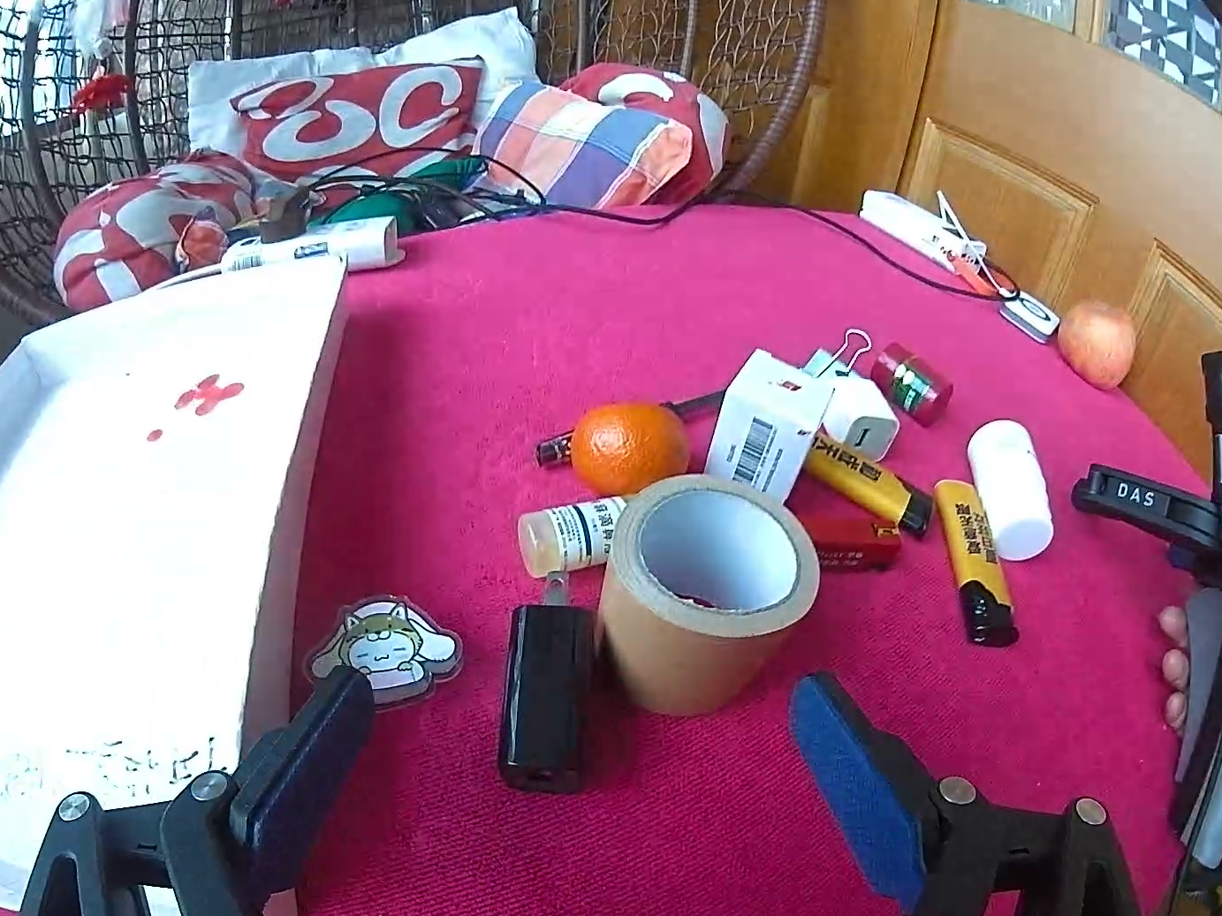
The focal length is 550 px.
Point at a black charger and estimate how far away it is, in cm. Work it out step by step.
Position in the image: (546, 700)
Edge pixels: (506, 677), (589, 686)
Span in pixels = √((589 - 506)² + (686 - 677)²) = 83 px
True span ≈ 2.0 cm
Distance = focal length × true span / span in pixels = 550 × 2.0 / 83 = 13.3 cm
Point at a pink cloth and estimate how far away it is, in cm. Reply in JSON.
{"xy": [677, 274], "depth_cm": 33.4}
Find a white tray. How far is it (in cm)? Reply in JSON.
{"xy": [306, 450], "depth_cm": 16.7}
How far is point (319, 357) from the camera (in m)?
0.183
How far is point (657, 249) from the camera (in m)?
0.361
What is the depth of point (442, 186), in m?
0.532
